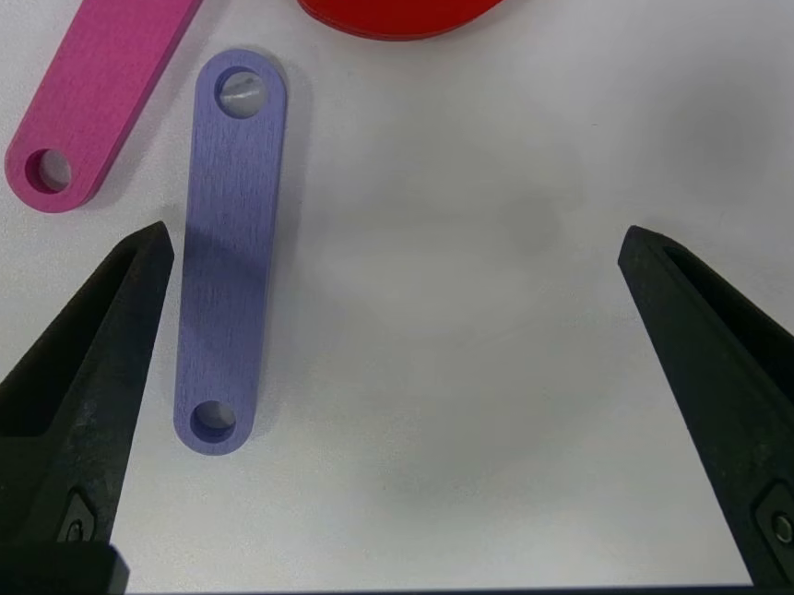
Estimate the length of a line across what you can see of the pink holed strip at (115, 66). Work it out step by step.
Physical size ~ 2.0 cm
Edges: (63, 38), (154, 88)
Size in the image = sqrt((154 - 63)**2 + (88 - 38)**2) = 104 px
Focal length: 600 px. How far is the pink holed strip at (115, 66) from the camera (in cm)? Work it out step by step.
Depth = focal length * physical size / size in the image = 600 * 2.0 / 104 = 11.5 cm
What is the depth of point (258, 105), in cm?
12.4
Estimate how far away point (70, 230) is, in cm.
12.9
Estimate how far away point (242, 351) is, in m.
0.131
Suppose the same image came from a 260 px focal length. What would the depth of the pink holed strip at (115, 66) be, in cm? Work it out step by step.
Depth = focal length * physical size / size in the image = 260 * 2.0 / 104 = 5.0 cm
